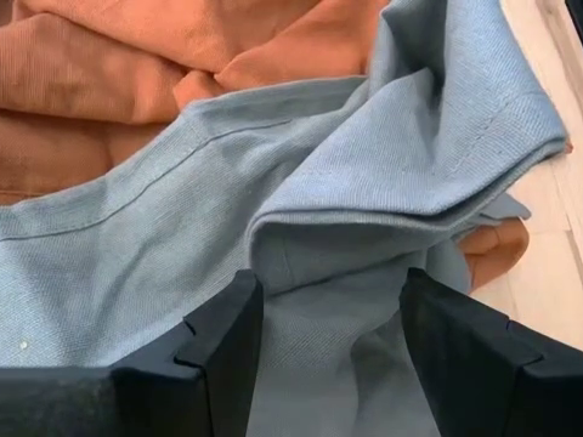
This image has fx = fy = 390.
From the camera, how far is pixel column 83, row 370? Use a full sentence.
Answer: In camera coordinates, pixel column 83, row 370 has a depth of 3.6 cm.
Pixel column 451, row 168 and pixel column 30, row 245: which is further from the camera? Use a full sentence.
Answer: Comparing how far pixel column 451, row 168 and pixel column 30, row 245 are from the camera, the farther is pixel column 30, row 245.
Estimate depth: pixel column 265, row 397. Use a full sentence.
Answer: Relative to the camera, pixel column 265, row 397 sits at a depth of 10.7 cm.
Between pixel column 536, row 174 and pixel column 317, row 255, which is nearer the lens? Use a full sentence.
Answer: The nearer to the camera, of pixel column 317, row 255 and pixel column 536, row 174, is pixel column 317, row 255.
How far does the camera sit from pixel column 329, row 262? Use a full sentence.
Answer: The estimated depth of pixel column 329, row 262 from the camera is 11.5 cm.
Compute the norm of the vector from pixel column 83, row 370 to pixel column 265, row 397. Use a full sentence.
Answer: Pixel column 265, row 397 lies at a distance from pixel column 83, row 370 of about 8.1 cm.
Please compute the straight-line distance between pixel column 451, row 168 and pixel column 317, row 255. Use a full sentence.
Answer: The actual distance between pixel column 451, row 168 and pixel column 317, row 255 is close to 4.3 cm.
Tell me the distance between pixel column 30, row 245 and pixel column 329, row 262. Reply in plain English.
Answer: Straight-line distance, pixel column 30, row 245 to pixel column 329, row 262: 9.1 cm.
